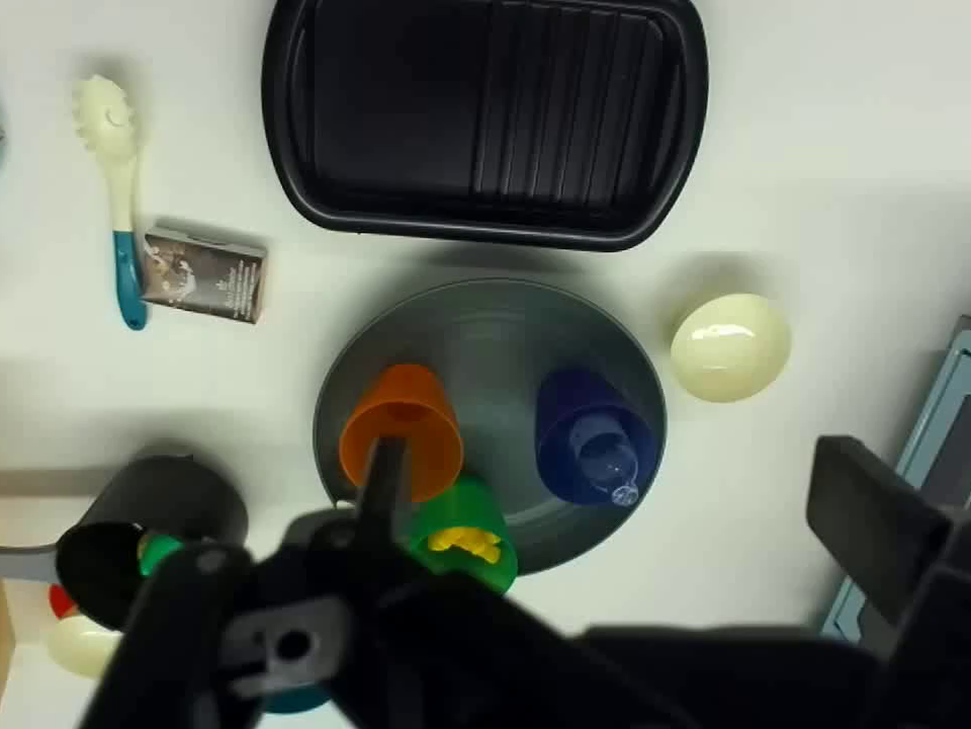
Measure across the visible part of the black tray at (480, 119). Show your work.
Actual size ~ 25.3 cm
Edges: (265, 125), (701, 125)
Apparent size = 701 - 265 = 436 px
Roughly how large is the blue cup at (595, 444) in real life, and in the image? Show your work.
Actual size ~ 8.7 cm
Edges: (593, 504), (598, 374)
Apparent size = sqrt((598 - 593)**2 + (504 - 374)**2) = 130 px
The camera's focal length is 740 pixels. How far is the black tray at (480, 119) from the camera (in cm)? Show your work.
Distance = focal length * actual size / apparent size = 740 * 25.3 / 436 = 42.9 cm
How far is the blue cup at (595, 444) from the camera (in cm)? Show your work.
Distance = focal length * actual size / apparent size = 740 * 8.7 / 130 = 49.5 cm
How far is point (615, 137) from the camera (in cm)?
45.8
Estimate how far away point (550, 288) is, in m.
0.474
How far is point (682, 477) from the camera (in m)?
0.590
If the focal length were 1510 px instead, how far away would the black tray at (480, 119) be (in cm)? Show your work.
Distance = focal length * actual size / apparent size = 1510 * 25.3 / 436 = 87.6 cm
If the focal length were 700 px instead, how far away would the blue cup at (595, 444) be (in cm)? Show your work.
Distance = focal length * actual size / apparent size = 700 * 8.7 / 130 = 46.8 cm
